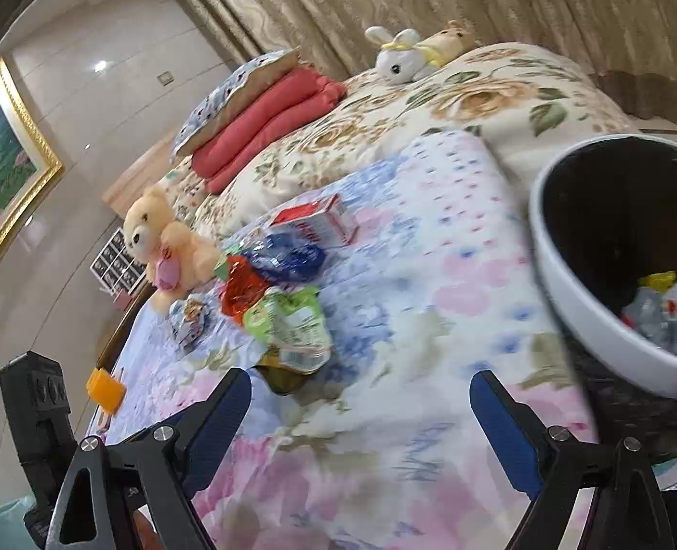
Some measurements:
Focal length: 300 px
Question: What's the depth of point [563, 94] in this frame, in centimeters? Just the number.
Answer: 26.7

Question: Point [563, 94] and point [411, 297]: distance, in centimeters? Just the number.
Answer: 38.1

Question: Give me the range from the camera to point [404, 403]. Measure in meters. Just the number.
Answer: 0.150

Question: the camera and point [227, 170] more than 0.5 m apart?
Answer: Yes.

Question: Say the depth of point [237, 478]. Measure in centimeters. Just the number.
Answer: 17.0

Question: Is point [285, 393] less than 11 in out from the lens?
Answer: Yes.

